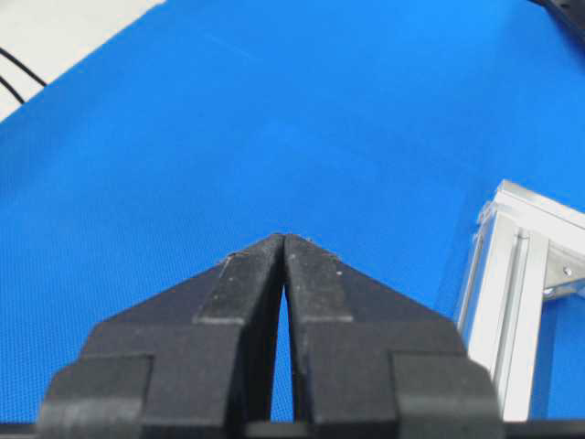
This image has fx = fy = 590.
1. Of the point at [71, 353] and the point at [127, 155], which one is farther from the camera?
point at [127, 155]
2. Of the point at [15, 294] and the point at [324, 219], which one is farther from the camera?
point at [324, 219]
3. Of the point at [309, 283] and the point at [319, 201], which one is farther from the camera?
point at [319, 201]
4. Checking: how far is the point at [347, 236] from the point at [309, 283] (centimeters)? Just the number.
19.2
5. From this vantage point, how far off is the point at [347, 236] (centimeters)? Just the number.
29.6
